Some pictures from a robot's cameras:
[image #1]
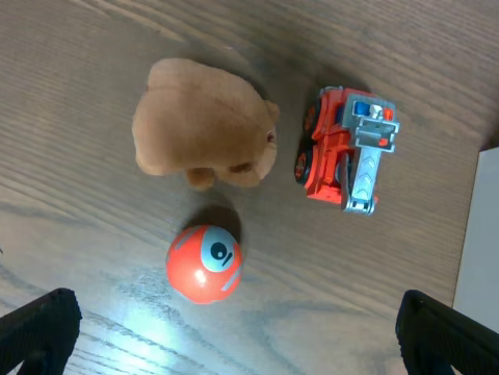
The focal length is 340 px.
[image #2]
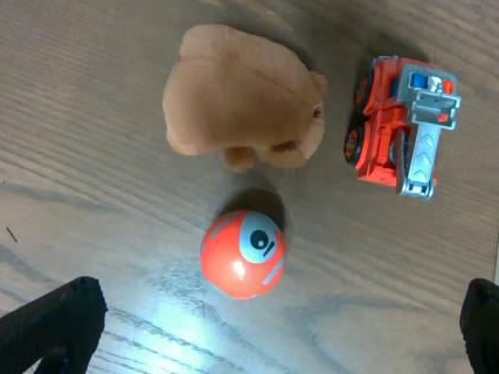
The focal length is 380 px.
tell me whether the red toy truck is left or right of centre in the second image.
right
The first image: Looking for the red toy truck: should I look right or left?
right
